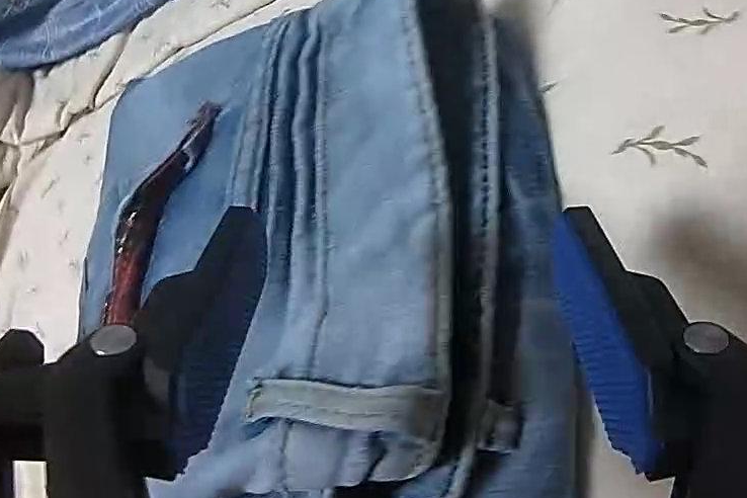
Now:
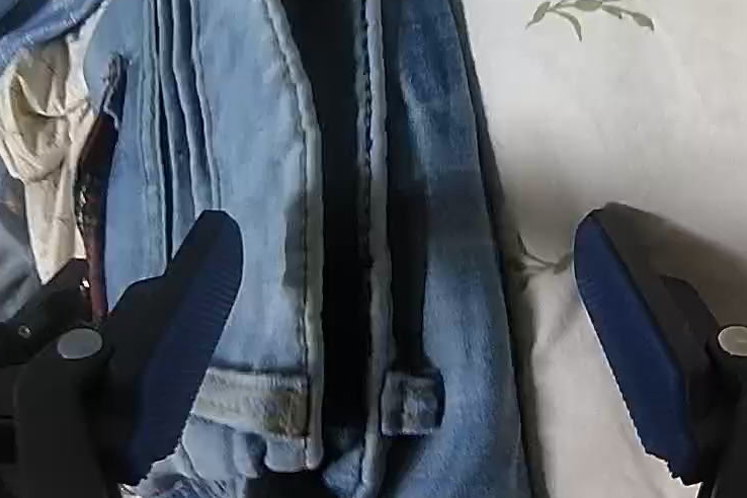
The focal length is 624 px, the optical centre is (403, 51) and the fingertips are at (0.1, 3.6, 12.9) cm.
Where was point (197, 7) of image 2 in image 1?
[328, 84]
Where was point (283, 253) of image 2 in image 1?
[412, 296]
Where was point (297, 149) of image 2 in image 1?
[429, 217]
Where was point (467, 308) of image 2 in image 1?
[546, 355]
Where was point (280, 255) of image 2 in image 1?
[406, 298]
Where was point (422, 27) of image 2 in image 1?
[526, 142]
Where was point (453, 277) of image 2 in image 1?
[538, 331]
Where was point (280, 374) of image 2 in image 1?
[408, 391]
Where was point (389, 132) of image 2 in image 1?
[500, 214]
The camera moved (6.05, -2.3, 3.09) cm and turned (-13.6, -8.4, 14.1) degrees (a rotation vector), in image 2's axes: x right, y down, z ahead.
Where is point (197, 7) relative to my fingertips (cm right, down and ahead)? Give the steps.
Match in image 1: (328, 84)
Lens distortion: small
With the camera's turn undone = (328, 84) rotated by (13.6, 8.4, -14.1) degrees = (411, -58)
Disparity in x = 411 - 197 = 214 px
Pixels from centre = 411 - 403 = 8 px
Depth = (focal length * move right - pixels from centre * move ahead) / disparity = (624 * 6.05 - 8 * 3.09) / 214 = (3775.2 - 24.72) / 214 = 3750.48 / 214 = 17.5 cm
Right of the camera: about -6.0 cm
Down from the camera: about -1.3 cm
Offset = (right, down, depth) - fingertips = (-6.0, -1.3, 17.5) - (0.1, 3.6, 12.9) = (-6.1, -4.9, 4.6) cm
Between the fingers? no
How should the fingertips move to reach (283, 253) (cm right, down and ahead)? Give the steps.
Match in image 1: (412, 296)
Lens distortion: small
With the camera's turn undone = (412, 296) rotated by (13.6, 8.4, -14.1) degrees = (540, 121)
Disparity in x = 540 - 283 = 257 px
Pixels from centre = 540 - 403 = 137 px
Depth = (focal length * move right - pixels from centre * move ahead) / disparity = (624 * 6.05 - 137 * 3.09) / 257 = (3775.2 - 423.33) / 257 = 3351.87 / 257 = 13.0 cm
Right of the camera: about -2.6 cm
Down from the camera: about 4.5 cm
Offset = (right, down, depth) - fingertips = (-2.6, 4.5, 13.0) - (0.1, 3.6, 12.9) = (-2.7, 0.9, 0.1) cm
Between the fingers? maybe
